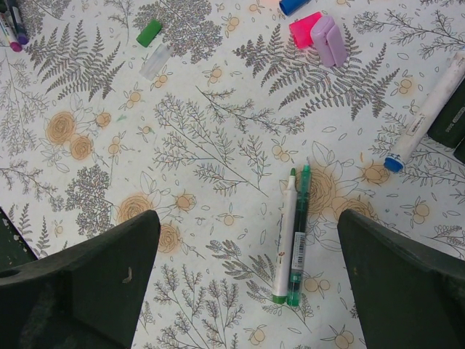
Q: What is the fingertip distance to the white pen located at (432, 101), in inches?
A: Distance is 7.7 inches.
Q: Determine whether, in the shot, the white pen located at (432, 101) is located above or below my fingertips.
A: The white pen located at (432, 101) appears above the fingertips in the shot.
